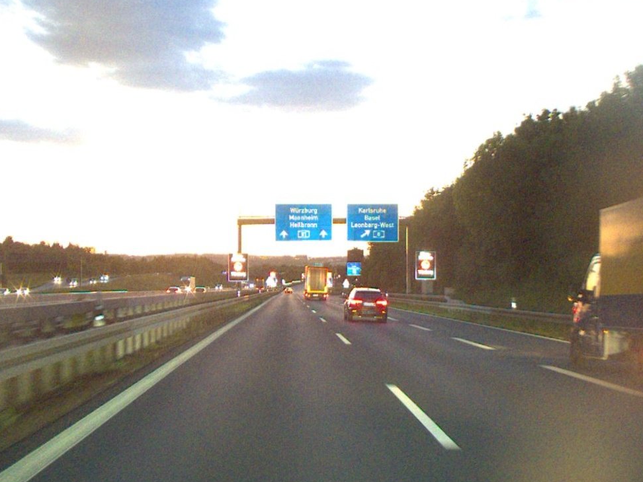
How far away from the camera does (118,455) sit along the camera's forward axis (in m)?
9.28

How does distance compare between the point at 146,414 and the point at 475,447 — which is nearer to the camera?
the point at 475,447

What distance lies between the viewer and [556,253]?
60.9 metres

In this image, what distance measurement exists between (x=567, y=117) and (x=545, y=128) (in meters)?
3.46

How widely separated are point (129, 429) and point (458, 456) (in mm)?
3561

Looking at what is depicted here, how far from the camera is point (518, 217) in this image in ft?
232

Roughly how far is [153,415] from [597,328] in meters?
10.9

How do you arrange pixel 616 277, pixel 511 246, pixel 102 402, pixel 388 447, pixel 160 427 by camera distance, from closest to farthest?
pixel 388 447
pixel 160 427
pixel 102 402
pixel 616 277
pixel 511 246

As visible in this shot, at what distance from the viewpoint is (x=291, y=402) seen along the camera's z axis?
1369 cm

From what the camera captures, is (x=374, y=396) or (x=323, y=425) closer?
(x=323, y=425)

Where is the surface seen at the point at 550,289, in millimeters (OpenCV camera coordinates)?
(13160, 2674, 61546)

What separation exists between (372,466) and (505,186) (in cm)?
6546

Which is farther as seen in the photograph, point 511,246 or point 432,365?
point 511,246

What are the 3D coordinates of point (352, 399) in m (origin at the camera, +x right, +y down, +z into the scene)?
(0.42, 2.02, 14.28)

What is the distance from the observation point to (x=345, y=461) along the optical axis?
29.7 ft

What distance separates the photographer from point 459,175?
238 ft

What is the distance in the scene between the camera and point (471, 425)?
462 inches

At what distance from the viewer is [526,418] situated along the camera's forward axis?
40.2 ft

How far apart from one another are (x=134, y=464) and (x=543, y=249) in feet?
182

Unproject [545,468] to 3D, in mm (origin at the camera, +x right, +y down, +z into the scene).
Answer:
(1886, 1830, 8966)

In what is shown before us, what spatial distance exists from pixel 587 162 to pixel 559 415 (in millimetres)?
50288

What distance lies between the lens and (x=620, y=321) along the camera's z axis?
1868cm

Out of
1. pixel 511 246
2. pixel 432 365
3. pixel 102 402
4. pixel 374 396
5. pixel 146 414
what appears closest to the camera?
pixel 146 414
